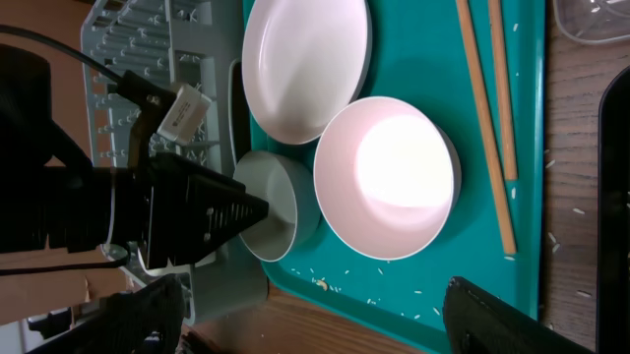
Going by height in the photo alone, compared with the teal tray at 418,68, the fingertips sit lower.
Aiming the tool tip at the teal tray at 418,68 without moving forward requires 3.3 inches to the right and 1.7 inches up.
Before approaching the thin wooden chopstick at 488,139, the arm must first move 4.7 inches to the right and 0.2 inches up.
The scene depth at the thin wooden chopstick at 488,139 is 8.5 inches.
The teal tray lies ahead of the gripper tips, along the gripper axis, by 7.6 inches.
